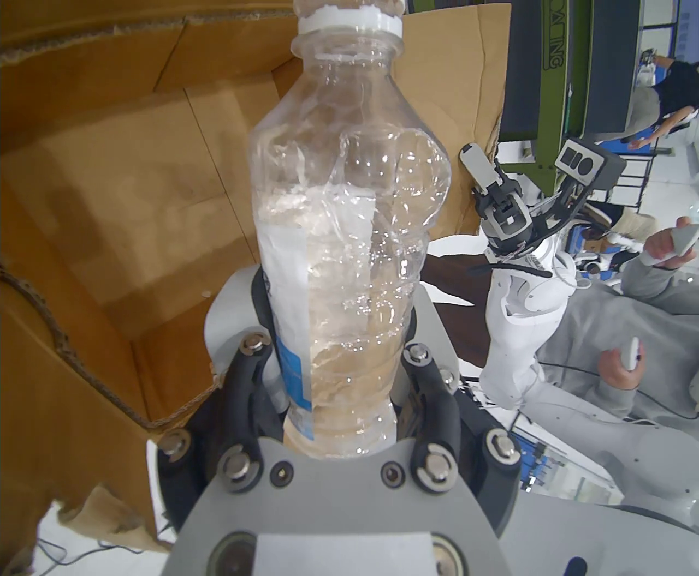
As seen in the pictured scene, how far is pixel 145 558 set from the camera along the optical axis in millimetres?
1016

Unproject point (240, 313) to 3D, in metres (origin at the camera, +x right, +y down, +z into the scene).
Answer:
(-0.037, 0.008, 0.096)

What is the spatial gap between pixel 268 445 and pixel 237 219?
1.058 ft

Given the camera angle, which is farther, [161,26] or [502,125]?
[502,125]

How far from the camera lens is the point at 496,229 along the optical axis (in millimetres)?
305

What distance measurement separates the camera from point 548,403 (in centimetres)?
49.7

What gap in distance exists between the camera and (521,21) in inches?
31.05

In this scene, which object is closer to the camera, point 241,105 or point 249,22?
point 249,22

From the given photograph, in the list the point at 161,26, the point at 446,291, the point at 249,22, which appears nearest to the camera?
the point at 161,26

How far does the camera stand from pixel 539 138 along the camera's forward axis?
66.9 centimetres

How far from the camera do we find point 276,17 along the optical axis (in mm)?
179

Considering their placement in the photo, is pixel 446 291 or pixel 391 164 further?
pixel 446 291

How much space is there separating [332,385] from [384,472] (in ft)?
0.13

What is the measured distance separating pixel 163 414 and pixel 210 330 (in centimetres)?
15.8

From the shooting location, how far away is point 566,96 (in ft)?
2.50

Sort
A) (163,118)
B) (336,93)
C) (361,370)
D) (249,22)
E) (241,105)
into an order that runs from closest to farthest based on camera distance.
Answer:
(336,93), (361,370), (249,22), (163,118), (241,105)

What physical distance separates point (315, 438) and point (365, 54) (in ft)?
0.44

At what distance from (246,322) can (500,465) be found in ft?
0.28

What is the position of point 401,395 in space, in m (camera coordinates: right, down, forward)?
(0.021, 0.035, 0.088)

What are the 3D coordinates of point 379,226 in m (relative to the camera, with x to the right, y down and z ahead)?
(0.011, -0.018, 0.074)

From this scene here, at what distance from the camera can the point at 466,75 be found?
23.6 cm

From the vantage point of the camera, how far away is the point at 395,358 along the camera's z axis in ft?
0.32

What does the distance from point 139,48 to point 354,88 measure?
0.19 meters
